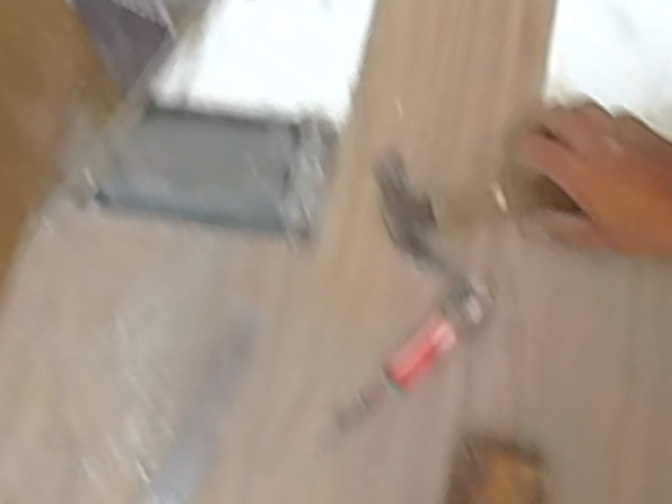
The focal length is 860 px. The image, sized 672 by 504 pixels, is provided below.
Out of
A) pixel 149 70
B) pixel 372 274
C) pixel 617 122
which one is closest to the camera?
pixel 617 122

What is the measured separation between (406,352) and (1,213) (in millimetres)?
322

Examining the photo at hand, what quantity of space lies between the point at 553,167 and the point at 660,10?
23.1 centimetres

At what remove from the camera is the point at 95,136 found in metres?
0.730

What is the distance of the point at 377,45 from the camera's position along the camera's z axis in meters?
0.732

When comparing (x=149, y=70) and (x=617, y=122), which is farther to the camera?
(x=149, y=70)

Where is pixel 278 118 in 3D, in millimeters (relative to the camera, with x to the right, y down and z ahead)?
(-48, -113, 725)

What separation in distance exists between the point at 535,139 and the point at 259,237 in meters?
0.232

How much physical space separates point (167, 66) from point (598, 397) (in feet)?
1.471

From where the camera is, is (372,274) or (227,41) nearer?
(372,274)

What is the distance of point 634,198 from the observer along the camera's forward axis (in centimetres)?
55.4

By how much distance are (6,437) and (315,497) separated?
23.5 centimetres

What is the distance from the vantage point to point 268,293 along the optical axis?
671 mm

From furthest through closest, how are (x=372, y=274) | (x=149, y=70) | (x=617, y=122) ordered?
1. (x=149, y=70)
2. (x=372, y=274)
3. (x=617, y=122)

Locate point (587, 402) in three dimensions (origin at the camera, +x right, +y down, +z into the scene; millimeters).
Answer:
(187, 112, 631)

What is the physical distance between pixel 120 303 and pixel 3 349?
9.2cm

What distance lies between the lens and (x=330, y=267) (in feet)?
2.200

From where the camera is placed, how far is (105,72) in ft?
2.452

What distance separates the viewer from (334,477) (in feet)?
2.020

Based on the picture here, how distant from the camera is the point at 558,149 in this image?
1.941 ft

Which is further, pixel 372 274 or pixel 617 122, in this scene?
pixel 372 274

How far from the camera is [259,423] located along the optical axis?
63.2 centimetres

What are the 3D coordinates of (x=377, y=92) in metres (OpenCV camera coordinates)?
(0.035, -0.133, 0.711)
